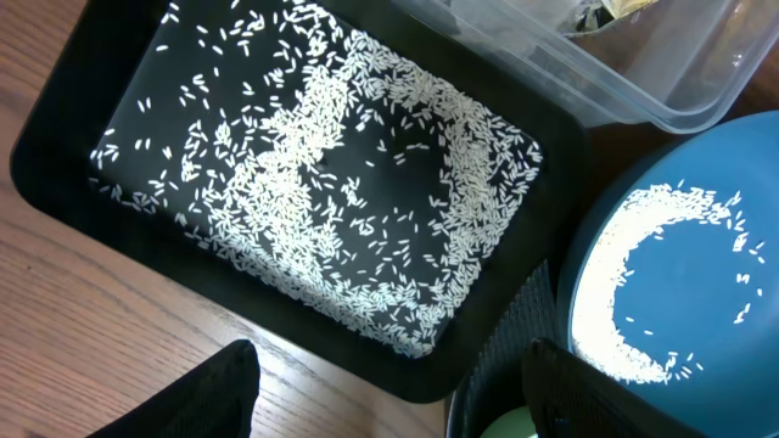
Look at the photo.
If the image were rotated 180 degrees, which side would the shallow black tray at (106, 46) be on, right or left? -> right
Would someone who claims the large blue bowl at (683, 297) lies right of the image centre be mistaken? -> no
